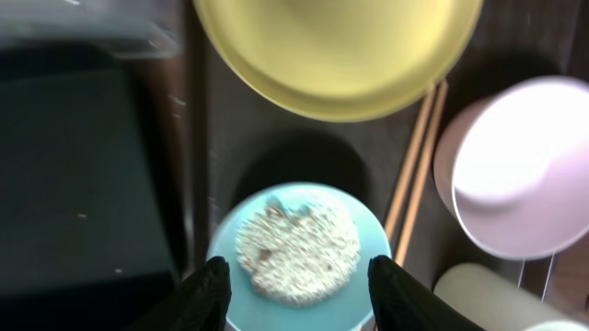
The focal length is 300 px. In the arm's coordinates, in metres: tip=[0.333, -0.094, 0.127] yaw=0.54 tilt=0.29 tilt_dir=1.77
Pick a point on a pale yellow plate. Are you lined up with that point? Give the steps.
Pale yellow plate: pixel (342, 59)
Spot straight below the gripper: (278, 177)
Gap right in the image ≈ 0.045 m
Gap up in the image ≈ 0.087 m
Image right, in the arm's axes = (cos(yaw), sin(yaw)) = (cos(0.54), sin(0.54)) = (0.858, 0.514)
Image up, in the arm's axes = (-sin(yaw), cos(yaw)) = (-0.514, 0.858)
Move = gap right * image right + gap up * image up = 0.045 * (0.858, 0.514) + 0.087 * (-0.514, 0.858) = (-0.006, 0.098) m
New position = tip + move = (0.333, -0.094) + (-0.006, 0.098) = (0.327, 0.004) m
Length of the move = sqrt((-0.006)^2 + 0.098^2) = 0.098 m
Lined up (within 0.02 m)? 0.098 >= 0.02, so no
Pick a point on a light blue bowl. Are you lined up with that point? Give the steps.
Light blue bowl: pixel (256, 313)
Spot straight below the gripper: (278, 177)
Gap right in the image ≈ -0.018 m
Gap up in the image ≈ -0.096 m
Image right, in the arm's axes = (cos(yaw), sin(yaw)) = (cos(0.54), sin(0.54)) = (0.858, 0.514)
Image up, in the arm's axes = (-sin(yaw), cos(yaw)) = (-0.514, 0.858)
Move = gap right * image right + gap up * image up = -0.018 * (0.858, 0.514) + (-0.096) * (-0.514, 0.858) = (0.034, -0.092) m
New position = tip + move = (0.333, -0.094) + (0.034, -0.092) = (0.367, -0.186) m
Length of the move = sqrt(0.034^2 + (-0.092)^2) = 0.098 m
Lined up (within 0.02 m)? 0.098 >= 0.02, so no
